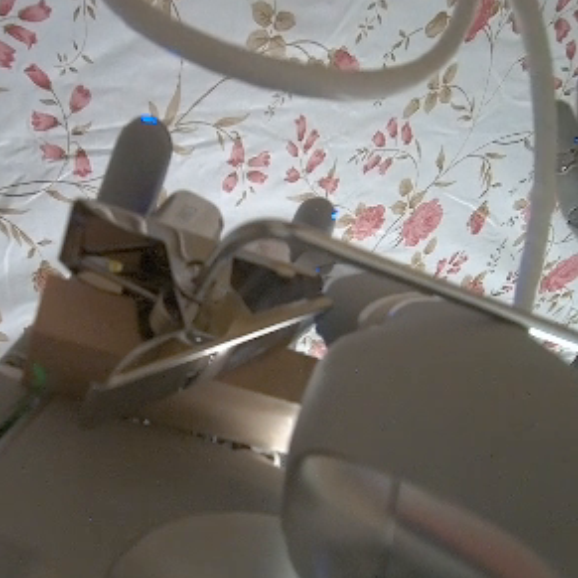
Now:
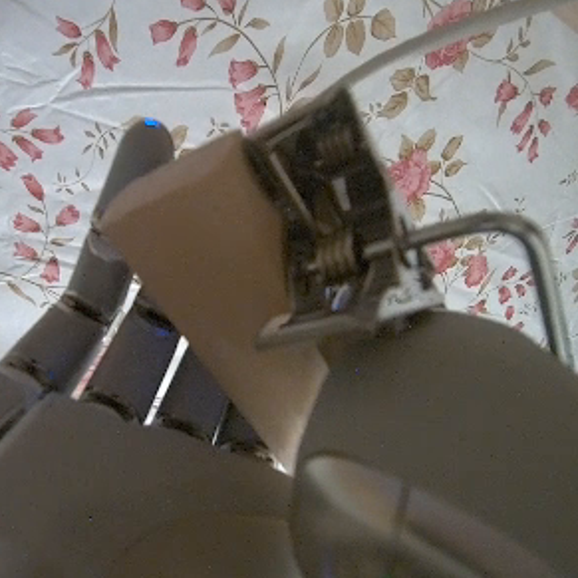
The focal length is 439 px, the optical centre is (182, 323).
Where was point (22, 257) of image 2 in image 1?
[51, 158]
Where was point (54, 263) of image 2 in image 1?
[82, 154]
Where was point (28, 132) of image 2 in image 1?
[16, 16]
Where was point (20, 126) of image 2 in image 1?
[6, 12]
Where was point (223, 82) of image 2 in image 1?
out of view
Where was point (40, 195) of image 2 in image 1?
[48, 84]
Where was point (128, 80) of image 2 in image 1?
out of view
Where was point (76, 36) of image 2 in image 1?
out of view
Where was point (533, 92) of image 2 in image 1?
out of view
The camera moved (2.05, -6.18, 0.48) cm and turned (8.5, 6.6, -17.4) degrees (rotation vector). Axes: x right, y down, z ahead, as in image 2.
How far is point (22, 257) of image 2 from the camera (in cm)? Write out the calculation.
Same point in image 1: (51, 158)
Lens distortion: small, but non-square pixels can throw off triangulation
Depth by eye ≈ 40.9 cm
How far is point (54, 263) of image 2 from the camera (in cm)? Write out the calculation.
Same point in image 1: (82, 154)
Lens distortion: small, but non-square pixels can throw off triangulation
Depth by eye ≈ 41.8 cm
